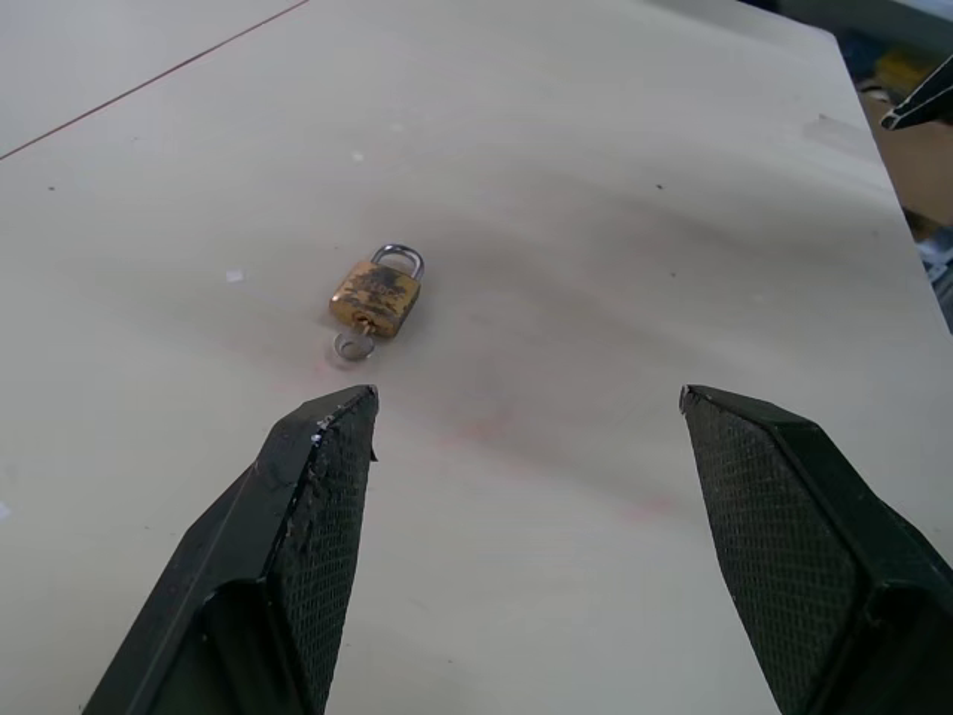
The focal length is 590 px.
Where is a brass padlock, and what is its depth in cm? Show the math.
Pixel: (373, 301)
Edge pixels: (342, 282), (404, 318)
Size in pixels = √((404 - 342)² + (318 - 282)²) = 72 px
True size ≈ 2.3 cm
Distance = focal length × true size / size in pixels = 590 × 2.3 / 72 = 18.8 cm
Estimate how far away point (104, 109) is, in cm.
23.7
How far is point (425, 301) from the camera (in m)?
0.196
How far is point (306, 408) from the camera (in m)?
0.084
